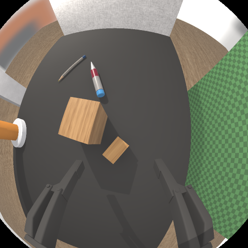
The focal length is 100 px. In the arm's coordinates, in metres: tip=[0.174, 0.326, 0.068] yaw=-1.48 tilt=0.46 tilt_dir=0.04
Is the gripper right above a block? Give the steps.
Block: at (116, 150)
Where the gripper would land: (119, 159)
Offset right in the image ~ -0.004 m
Offset up in the image ~ 0.019 m
Image right, in the arm's axes = (cos(yaw), sin(yaw)) = (cos(-1.48), sin(-1.48)) = (0.091, -0.996)
Image up, in the arm's axes = (-sin(yaw), cos(yaw)) = (0.996, 0.091)
Move = offset right * image right + offset up * image up = -0.004 * (0.091, -0.996) + 0.019 * (0.996, 0.091) = (0.019, 0.006) m
Goal = tip + move = (0.174, 0.326) + (0.019, 0.006) = (0.193, 0.332) m
Length of the move = sqrt(0.019**2 + 0.006**2) = 0.01992 m
Lined up (within 0.02 m)? 0.01992 < 0.02, so yes
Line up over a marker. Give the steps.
Marker: at (97, 81)
Where the gripper would land: (119, 159)
Offset right in the image ~ -0.044 m
Offset up in the image ~ 0.160 m
Image right, in the arm's axes = (cos(yaw), sin(yaw)) = (cos(-1.48), sin(-1.48)) = (0.091, -0.996)
Image up, in the arm's axes = (-sin(yaw), cos(yaw)) = (0.996, 0.091)
Move = offset right * image right + offset up * image up = -0.044 * (0.091, -0.996) + 0.160 * (0.996, 0.091) = (0.155, 0.058) m
Goal = tip + move = (0.174, 0.326) + (0.155, 0.058) = (0.329, 0.384) m
Length of the move = sqrt(0.155**2 + 0.058**2) = 0.165 m
Lined up already (within 0.02 m)? 0.165 >= 0.02, so no
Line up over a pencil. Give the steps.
Pencil: at (72, 67)
Where the gripper would land: (119, 159)
Offset right in the image ~ -0.128 m
Offset up in the image ~ 0.235 m
Image right, in the arm's axes = (cos(yaw), sin(yaw)) = (cos(-1.48), sin(-1.48)) = (0.091, -0.996)
Image up, in the arm's axes = (-sin(yaw), cos(yaw)) = (0.996, 0.091)
Move = offset right * image right + offset up * image up = -0.128 * (0.091, -0.996) + 0.235 * (0.996, 0.091) = (0.222, 0.149) m
Goal = tip + move = (0.174, 0.326) + (0.222, 0.149) = (0.396, 0.475) m
Length of the move = sqrt(0.222**2 + 0.149**2) = 0.267 m
Lined up already (within 0.02 m)? 0.267 >= 0.02, so no
